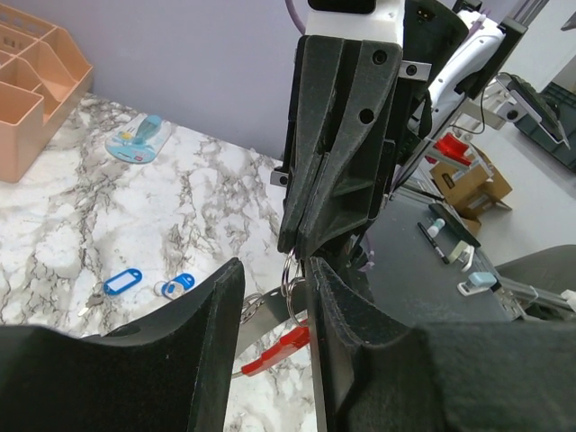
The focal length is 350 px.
From where this photo was taken, how far away is the spot at (247, 380)? Answer in a sentence.
It's about 0.400 meters away.
What's the distance from my viewpoint to the spot at (78, 193)? Answer in a sentence.
Its depth is about 0.484 meters.
Next, the distance between the spot at (247, 380) and the spot at (384, 253). Answer in a sentence.
That's roughly 0.424 meters.
The spot at (223, 139) — depth? Tell me briefly.
Approximately 0.807 meters.
From where this photo was taken, how far away is the spot at (399, 85)? Answer in a sentence.
It's about 0.210 meters away.
Say the depth of the spot at (384, 253). Tell me briefly.
Roughly 0.729 meters.
From the camera's point of view, which is nearer: the spot at (21, 43) or the spot at (562, 63)? Answer in a sentence.
That's the spot at (21, 43).
